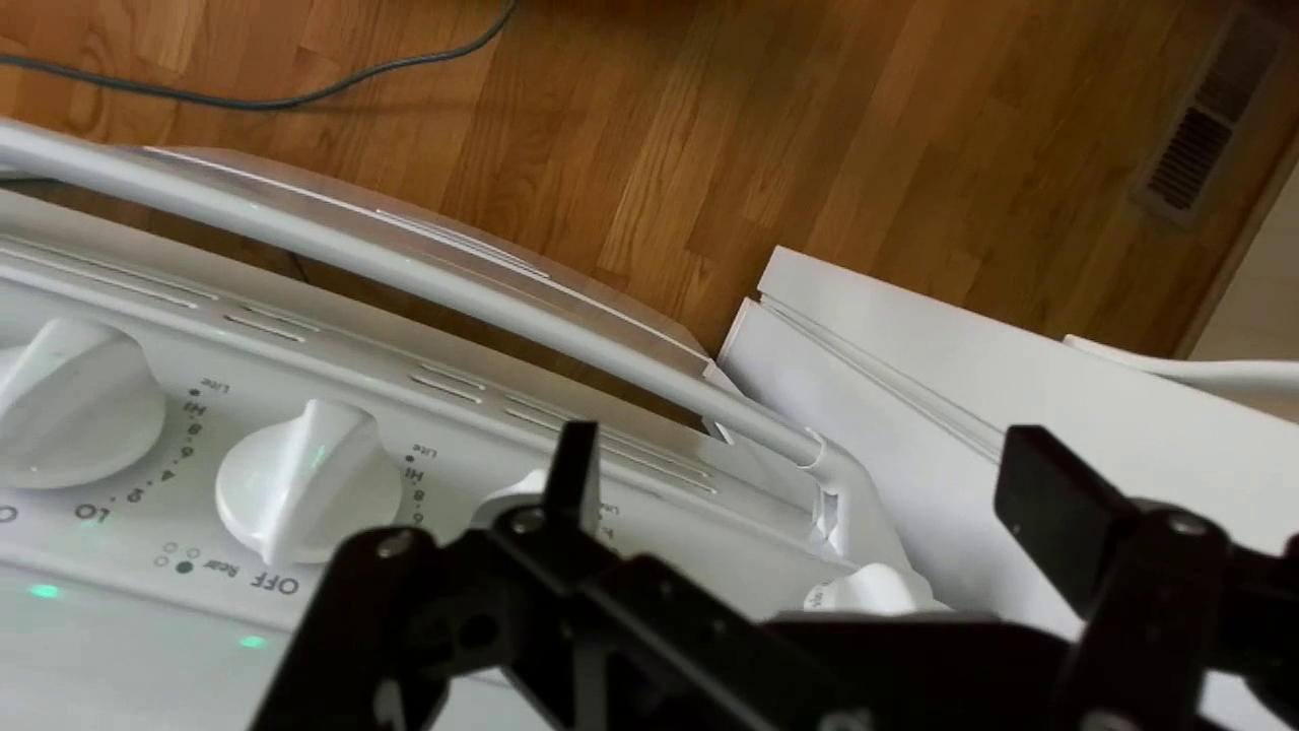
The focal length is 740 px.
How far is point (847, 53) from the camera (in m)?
1.08
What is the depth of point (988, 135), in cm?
114.7
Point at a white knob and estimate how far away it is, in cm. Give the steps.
Pixel: (83, 402)
Edge pixels: (82, 321), (82, 483)
Size in the image = 483 - 321 = 162 px
Real size ≈ 4.5 cm
Depth = focal length * real size / size in the image = 740 * 4.5 / 162 = 20.6 cm
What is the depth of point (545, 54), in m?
1.02
